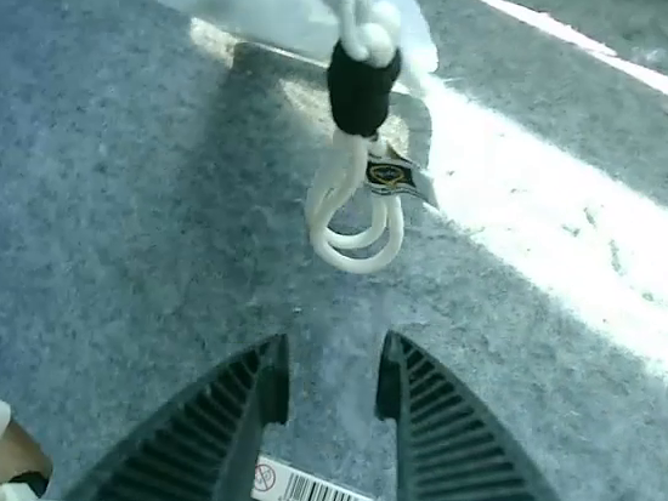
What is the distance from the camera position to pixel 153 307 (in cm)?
26.3

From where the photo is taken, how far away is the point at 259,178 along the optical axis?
11.37 inches

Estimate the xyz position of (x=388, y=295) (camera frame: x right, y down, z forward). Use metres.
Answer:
(0.026, 0.021, 0.260)

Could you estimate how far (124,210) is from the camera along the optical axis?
0.934 feet

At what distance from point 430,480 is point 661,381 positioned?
202 mm

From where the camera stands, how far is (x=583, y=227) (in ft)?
0.885

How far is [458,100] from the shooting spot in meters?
0.303

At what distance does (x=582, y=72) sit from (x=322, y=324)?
0.666ft

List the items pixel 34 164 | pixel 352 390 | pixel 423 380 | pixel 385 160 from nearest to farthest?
pixel 423 380
pixel 385 160
pixel 352 390
pixel 34 164

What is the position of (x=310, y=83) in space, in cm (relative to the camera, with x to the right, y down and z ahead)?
(-1.4, -9.6, 31.3)

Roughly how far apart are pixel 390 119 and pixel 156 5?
170 millimetres

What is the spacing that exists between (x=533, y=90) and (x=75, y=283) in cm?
26.1

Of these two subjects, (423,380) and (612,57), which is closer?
(423,380)

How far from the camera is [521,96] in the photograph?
0.302 metres

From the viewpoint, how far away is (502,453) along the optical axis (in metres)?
0.090

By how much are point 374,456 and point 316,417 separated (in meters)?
0.029

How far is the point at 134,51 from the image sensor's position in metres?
0.328

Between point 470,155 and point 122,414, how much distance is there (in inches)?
8.32

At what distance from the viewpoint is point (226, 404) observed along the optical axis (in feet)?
0.338

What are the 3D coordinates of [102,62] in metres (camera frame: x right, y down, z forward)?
(-0.138, -0.112, 0.326)

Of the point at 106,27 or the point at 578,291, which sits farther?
the point at 106,27

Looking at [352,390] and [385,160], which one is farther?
[352,390]

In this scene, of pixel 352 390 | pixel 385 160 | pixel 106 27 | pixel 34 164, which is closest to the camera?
pixel 385 160
